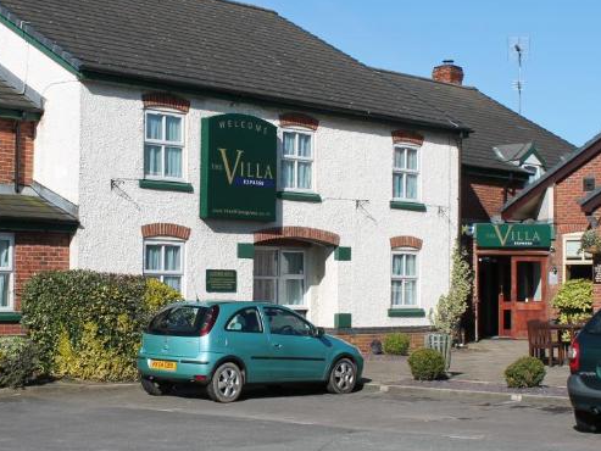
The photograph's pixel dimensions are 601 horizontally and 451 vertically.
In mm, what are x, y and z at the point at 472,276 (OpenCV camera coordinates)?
(4494, 1328, 33618)

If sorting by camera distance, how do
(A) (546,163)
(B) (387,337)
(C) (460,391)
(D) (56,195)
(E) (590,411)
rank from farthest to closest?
(A) (546,163)
(B) (387,337)
(D) (56,195)
(C) (460,391)
(E) (590,411)

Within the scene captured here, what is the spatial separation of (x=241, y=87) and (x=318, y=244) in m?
4.47

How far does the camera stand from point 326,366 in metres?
20.4

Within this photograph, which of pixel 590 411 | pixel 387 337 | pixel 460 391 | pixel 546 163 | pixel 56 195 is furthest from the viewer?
pixel 546 163

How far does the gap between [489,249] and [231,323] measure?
15.0 metres

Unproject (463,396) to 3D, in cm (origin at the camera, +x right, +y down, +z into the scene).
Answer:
(258, 271, 2026)

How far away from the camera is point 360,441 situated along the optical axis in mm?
14147

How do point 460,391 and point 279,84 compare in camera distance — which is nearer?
point 460,391

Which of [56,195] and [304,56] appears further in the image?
[304,56]

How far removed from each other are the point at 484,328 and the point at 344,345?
16.0 m

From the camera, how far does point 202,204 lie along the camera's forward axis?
26613 millimetres

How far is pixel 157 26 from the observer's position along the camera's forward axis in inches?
1137

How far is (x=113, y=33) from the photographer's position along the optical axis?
27.0 meters

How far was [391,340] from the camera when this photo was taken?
95.4 feet

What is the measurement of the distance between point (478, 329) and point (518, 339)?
1.50 meters

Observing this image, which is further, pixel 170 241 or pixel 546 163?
pixel 546 163

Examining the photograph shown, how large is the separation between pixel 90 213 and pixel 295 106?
242 inches

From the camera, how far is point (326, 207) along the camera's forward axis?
29.4 metres

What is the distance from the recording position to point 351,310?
3003cm

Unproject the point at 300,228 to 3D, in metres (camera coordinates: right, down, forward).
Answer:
(0.00, 0.07, 28.83)

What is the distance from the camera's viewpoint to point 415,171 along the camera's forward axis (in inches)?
1259

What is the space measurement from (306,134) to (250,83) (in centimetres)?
202
